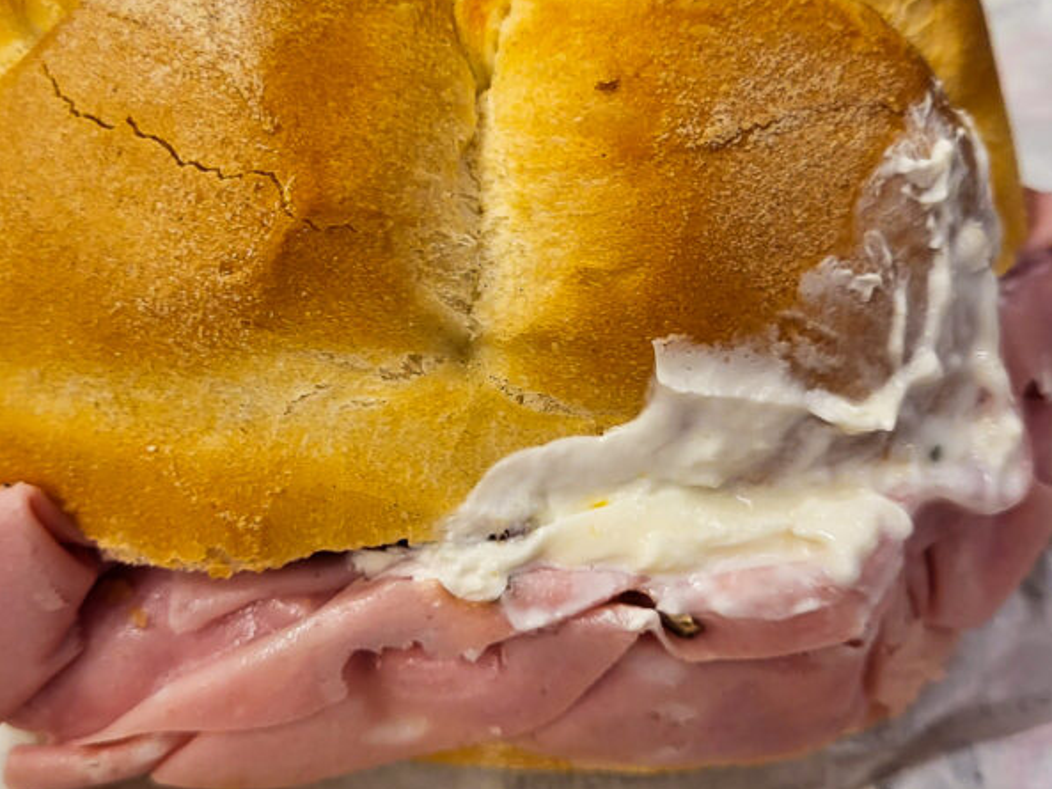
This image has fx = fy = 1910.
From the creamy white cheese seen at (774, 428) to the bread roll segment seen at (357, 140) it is 5.0 centimetres.
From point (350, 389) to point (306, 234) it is 1.7 centimetres.
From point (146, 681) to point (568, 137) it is 7.2 centimetres.
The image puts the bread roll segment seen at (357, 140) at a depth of 18.2 centimetres.
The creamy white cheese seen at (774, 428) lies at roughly 18.9 centimetres from the camera.
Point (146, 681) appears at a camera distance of 20.1 centimetres.
